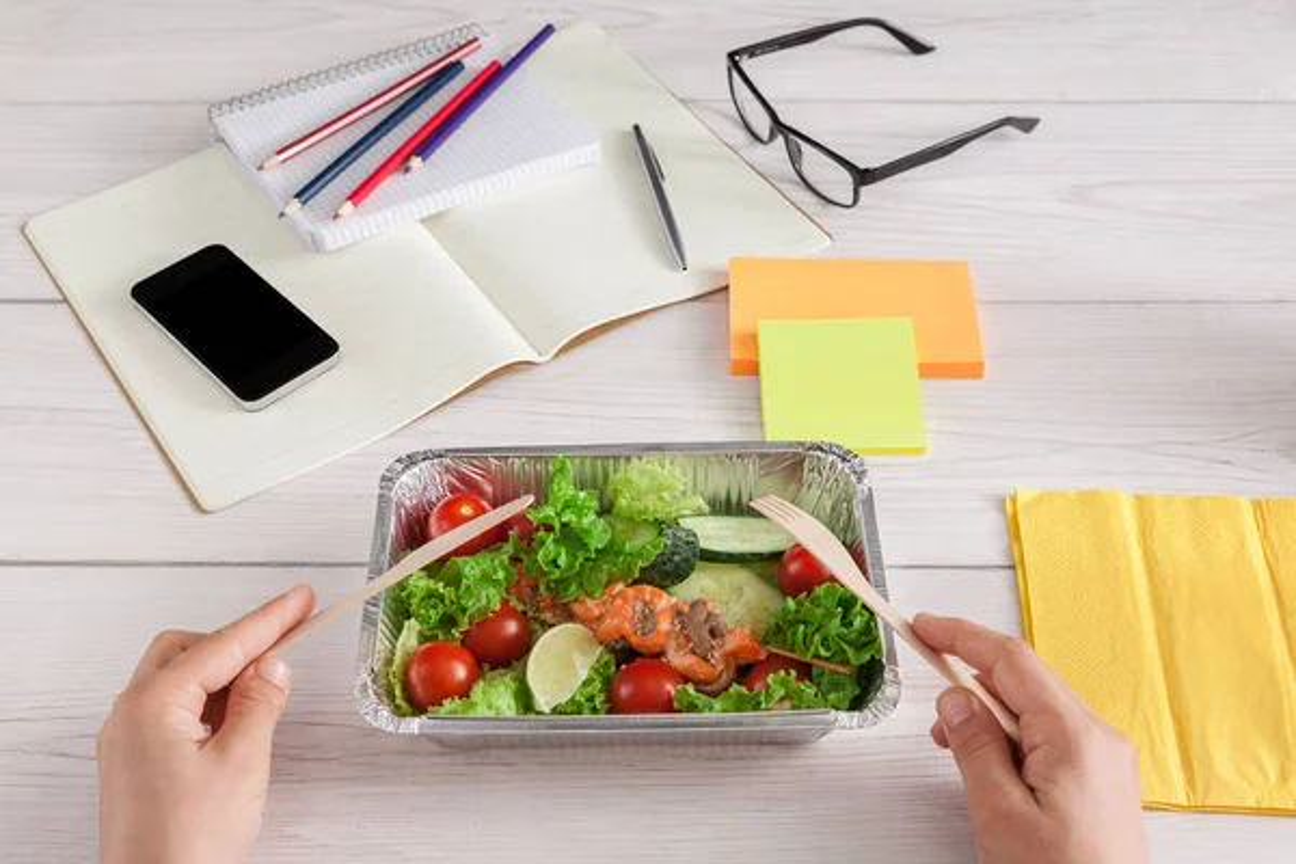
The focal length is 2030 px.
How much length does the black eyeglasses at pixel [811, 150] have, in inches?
About 6.0 in.
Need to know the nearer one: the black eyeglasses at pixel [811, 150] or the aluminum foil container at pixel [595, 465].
The aluminum foil container.
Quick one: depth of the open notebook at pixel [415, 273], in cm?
About 95.4 cm.
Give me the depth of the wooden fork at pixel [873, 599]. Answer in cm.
About 77.6 cm.
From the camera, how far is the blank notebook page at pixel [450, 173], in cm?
About 98.1 cm.
